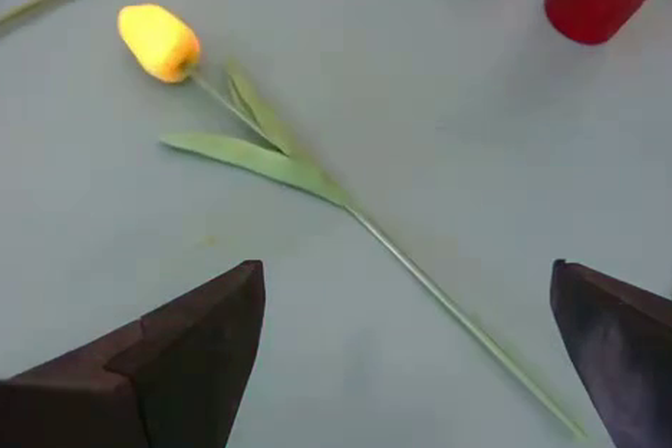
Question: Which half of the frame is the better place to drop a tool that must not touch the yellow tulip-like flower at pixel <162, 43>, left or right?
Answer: Right.

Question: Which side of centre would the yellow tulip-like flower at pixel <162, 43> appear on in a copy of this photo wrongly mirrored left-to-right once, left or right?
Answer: Right.

